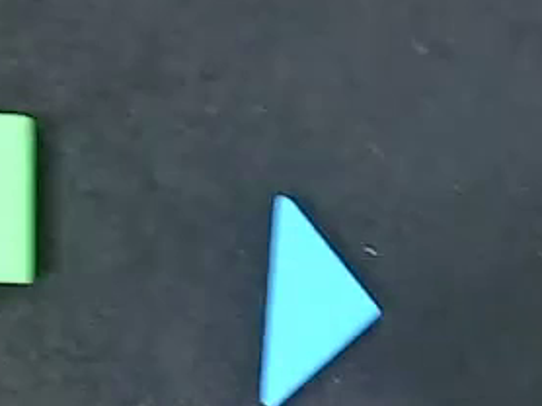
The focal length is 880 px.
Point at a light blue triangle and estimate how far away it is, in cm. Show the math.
Location: (310, 305)
Edges: (266, 301), (380, 309)
Apparent span = sqrt((380 - 266)^2 + (309 - 301)^2) = 114 px
True span ≈ 2.7 cm
Depth = focal length * true span / apparent span = 880 * 2.7 / 114 = 20.8 cm
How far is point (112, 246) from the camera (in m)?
0.203
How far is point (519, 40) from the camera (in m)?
0.210
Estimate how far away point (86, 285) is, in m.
0.204
